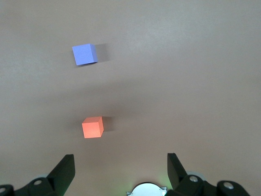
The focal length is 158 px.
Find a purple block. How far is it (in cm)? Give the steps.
Position in the image: (85, 55)
Endpoints: (83, 44), (86, 64)
Apparent size = sqrt((86 - 83)^2 + (64 - 44)^2) = 20 px
Physical size: about 6.2 cm
Distance = focal length * physical size / apparent size = 158 * 6.2 / 20 = 49.0 cm
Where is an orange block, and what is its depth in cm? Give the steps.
Position in the image: (92, 127)
Endpoints: (91, 117), (94, 138)
Apparent size = sqrt((94 - 91)^2 + (138 - 117)^2) = 21 px
Physical size: about 8.1 cm
Distance = focal length * physical size / apparent size = 158 * 8.1 / 21 = 60.9 cm
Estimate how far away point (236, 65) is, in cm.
56.7
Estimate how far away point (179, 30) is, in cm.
54.1
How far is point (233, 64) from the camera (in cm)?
56.6
